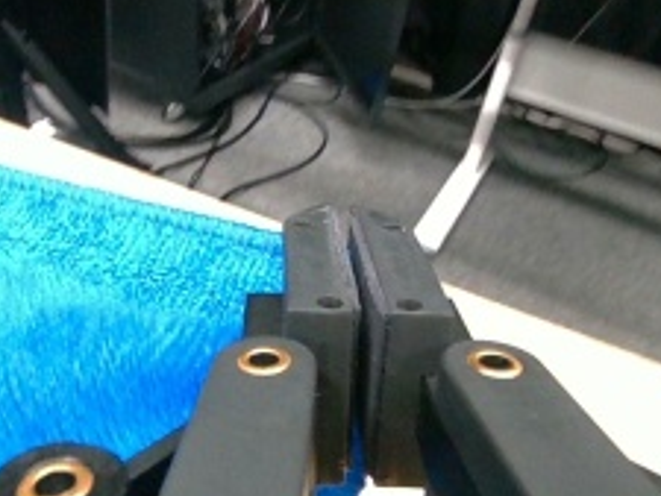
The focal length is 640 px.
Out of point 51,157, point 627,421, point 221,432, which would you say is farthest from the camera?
point 51,157

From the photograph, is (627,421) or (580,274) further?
(580,274)

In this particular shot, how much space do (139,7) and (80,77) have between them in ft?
0.697

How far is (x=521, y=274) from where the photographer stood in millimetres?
1383

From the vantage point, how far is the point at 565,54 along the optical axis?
4.584ft

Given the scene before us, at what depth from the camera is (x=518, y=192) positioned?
5.299ft

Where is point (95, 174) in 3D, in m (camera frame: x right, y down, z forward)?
(-0.161, -0.050, 0.427)

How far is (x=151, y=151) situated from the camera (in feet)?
4.977

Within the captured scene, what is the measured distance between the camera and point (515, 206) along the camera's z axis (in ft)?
5.130

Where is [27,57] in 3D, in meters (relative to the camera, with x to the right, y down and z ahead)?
(-0.645, -0.407, 1.313)

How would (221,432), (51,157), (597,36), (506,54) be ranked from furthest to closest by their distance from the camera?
(597,36), (506,54), (51,157), (221,432)

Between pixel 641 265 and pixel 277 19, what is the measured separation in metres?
1.143

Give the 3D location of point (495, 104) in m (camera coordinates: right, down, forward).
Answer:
(0.371, -0.328, 1.473)

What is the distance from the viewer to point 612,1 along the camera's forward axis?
1628 millimetres

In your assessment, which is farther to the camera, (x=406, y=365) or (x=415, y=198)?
(x=415, y=198)

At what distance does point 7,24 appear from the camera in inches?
50.19

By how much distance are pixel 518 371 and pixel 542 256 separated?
1.435 m

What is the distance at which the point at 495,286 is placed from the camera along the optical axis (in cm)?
134.6

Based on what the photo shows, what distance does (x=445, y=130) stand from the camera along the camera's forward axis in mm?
1812

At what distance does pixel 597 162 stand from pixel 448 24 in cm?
56.1

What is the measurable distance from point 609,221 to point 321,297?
1634 mm
